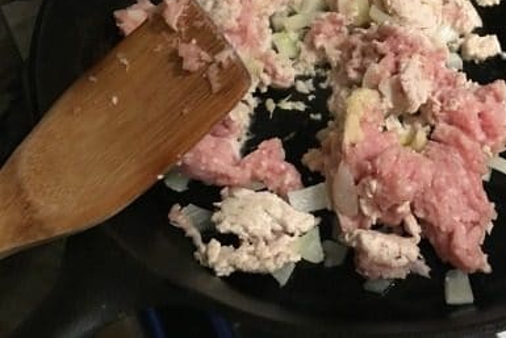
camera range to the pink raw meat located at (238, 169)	0.534 metres
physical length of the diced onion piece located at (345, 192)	0.021 metres
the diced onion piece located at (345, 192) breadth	0.010 metres
